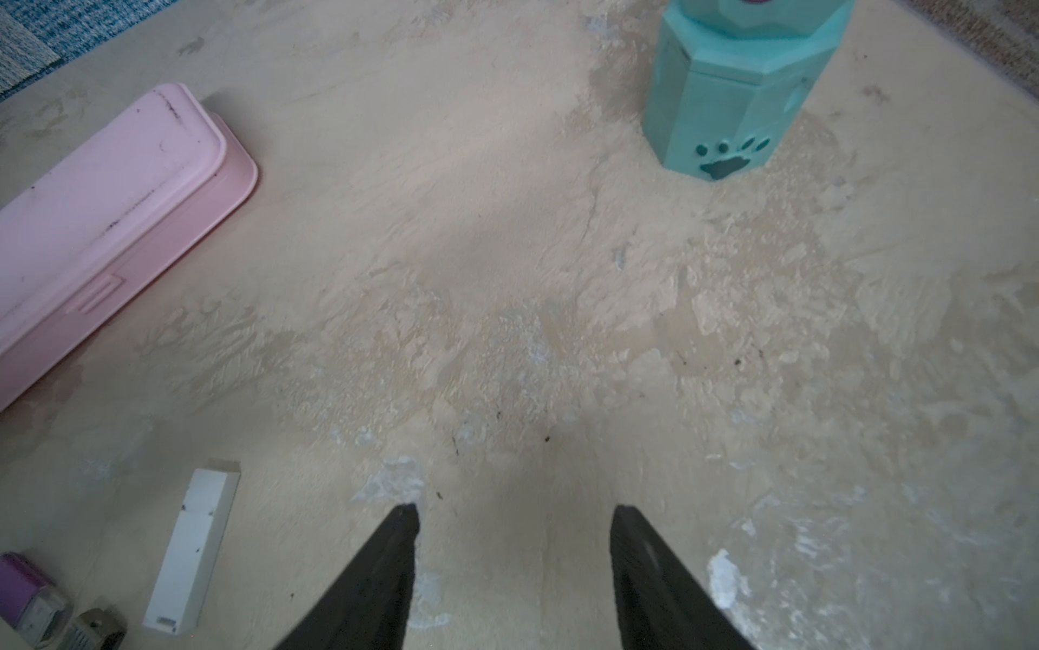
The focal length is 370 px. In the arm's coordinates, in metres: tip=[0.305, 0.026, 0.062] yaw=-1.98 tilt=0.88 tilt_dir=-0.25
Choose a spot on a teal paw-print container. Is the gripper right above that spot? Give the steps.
Teal paw-print container: pixel (730, 86)
Spot straight below the gripper: (539, 517)
Gap right in the image ~ 0.078 m
Gap up in the image ~ 0.133 m
Image right, in the arm's axes = (cos(yaw), sin(yaw)) = (cos(-1.98), sin(-1.98)) = (-0.398, -0.917)
Image up, in the arm's axes = (-sin(yaw), cos(yaw)) = (0.917, -0.398)
Move = gap right * image right + gap up * image up = 0.078 * (-0.398, -0.917) + 0.133 * (0.917, -0.398) = (0.091, -0.124) m
New position = tip + move = (0.305, 0.026) + (0.091, -0.124) = (0.396, -0.098) m
Length of the move = sqrt(0.091**2 + (-0.124)**2) = 0.154 m
Lined up (within 0.02 m)? 0.154 >= 0.02, so no
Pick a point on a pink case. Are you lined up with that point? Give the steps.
Pink case: pixel (142, 190)
Spot straight below the gripper: (539, 517)
Gap right in the image ~ -0.204 m
Gap up in the image ~ 0.144 m
Image right, in the arm's axes = (cos(yaw), sin(yaw)) = (cos(-1.98), sin(-1.98)) = (-0.398, -0.917)
Image up, in the arm's axes = (-sin(yaw), cos(yaw)) = (0.917, -0.398)
Move = gap right * image right + gap up * image up = -0.204 * (-0.398, -0.917) + 0.144 * (0.917, -0.398) = (0.213, 0.130) m
New position = tip + move = (0.305, 0.026) + (0.213, 0.130) = (0.518, 0.156) m
Length of the move = sqrt(0.213**2 + 0.130**2) = 0.250 m
Lined up (within 0.02 m)? 0.250 >= 0.02, so no
